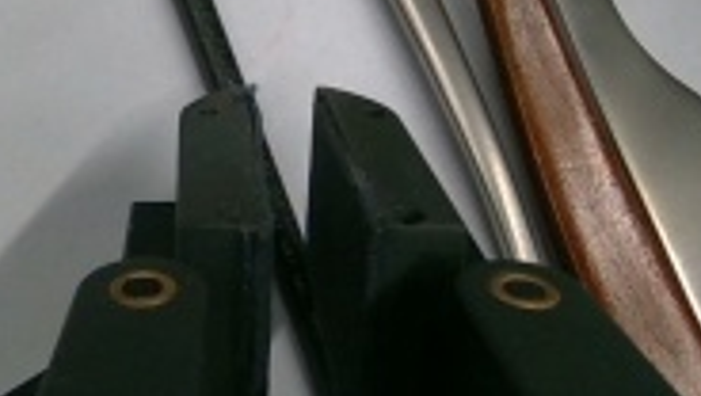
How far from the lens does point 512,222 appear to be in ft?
0.415

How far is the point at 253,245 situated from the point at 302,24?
0.226ft

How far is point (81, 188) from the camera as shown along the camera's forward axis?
0.368 feet

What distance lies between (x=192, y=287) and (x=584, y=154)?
0.262 feet

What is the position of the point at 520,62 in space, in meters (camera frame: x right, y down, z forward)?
(0.025, -0.021, 0.129)

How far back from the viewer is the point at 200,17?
0.410ft

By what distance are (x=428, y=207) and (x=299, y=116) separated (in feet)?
0.185

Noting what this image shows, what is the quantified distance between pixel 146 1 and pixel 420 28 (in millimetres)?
43

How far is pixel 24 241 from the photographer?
0.108 m

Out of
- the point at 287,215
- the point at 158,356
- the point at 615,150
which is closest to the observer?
the point at 158,356

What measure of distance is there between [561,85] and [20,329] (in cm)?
8.6

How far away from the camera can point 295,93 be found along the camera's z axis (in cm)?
12.8

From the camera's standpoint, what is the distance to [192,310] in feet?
0.203

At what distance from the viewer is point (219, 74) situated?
0.123 m

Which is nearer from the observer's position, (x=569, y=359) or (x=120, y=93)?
(x=569, y=359)

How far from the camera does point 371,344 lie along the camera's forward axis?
0.243 ft

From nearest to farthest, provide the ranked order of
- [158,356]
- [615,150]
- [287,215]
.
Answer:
[158,356]
[287,215]
[615,150]

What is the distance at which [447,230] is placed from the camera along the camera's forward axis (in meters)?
0.071

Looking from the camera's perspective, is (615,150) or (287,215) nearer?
(287,215)

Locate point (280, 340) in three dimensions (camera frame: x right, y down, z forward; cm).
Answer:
(-1.0, 1.9, 11.3)

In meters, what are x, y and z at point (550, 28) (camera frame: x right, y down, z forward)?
(0.030, -0.026, 0.133)

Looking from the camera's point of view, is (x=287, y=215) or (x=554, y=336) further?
(x=287, y=215)
